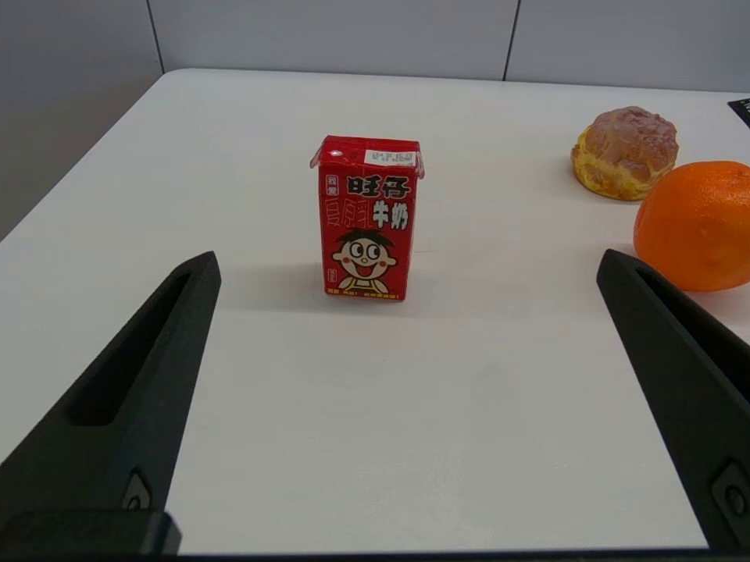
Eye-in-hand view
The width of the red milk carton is 4.9 centimeters.
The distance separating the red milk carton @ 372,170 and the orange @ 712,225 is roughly 18.6 centimeters.
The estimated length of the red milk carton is 8.8 centimeters.
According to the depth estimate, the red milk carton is 24.3 centimeters from the camera.
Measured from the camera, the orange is 26.9 centimeters away.
